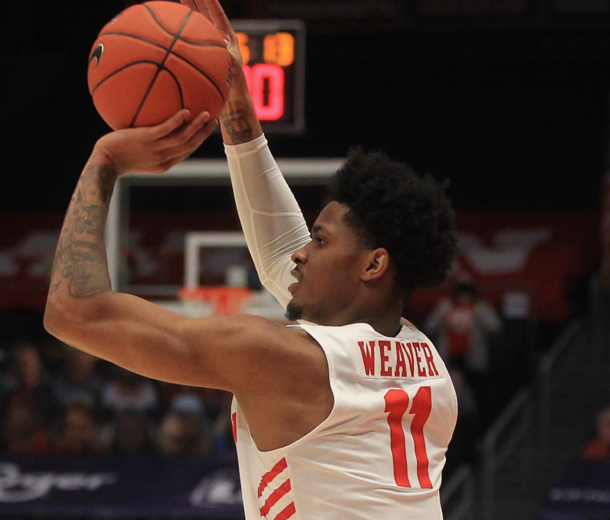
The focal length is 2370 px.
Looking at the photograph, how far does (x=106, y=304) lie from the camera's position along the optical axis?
4664 millimetres

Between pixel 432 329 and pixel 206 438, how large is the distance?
242cm

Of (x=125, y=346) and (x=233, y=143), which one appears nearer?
(x=125, y=346)

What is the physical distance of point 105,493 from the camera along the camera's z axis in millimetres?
19345

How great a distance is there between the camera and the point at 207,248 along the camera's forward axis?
19.6 meters

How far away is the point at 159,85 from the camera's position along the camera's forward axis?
16.8ft

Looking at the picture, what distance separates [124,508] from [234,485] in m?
0.94

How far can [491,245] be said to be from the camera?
28061 millimetres

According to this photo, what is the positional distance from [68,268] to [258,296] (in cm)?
1345

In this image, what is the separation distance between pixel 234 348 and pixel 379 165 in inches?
35.5

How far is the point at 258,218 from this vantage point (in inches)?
246

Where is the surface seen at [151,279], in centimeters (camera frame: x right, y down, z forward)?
(-152, 19, 2344)

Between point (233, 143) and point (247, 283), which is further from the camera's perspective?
point (247, 283)

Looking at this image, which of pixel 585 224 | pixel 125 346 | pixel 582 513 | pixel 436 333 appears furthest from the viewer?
pixel 585 224

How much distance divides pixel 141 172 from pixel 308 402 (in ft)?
2.14

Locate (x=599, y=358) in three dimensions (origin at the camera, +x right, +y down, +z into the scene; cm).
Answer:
(298, 100, 2403)

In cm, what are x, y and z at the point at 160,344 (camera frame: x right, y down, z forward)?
(-28, 16, 463)

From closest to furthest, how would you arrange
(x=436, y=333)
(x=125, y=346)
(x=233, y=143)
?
(x=125, y=346) < (x=233, y=143) < (x=436, y=333)

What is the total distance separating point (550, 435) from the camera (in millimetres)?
21706

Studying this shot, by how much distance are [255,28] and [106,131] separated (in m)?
19.2

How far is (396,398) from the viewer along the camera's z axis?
5.06m

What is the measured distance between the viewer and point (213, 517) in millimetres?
19497

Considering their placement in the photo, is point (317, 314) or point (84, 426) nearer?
point (317, 314)
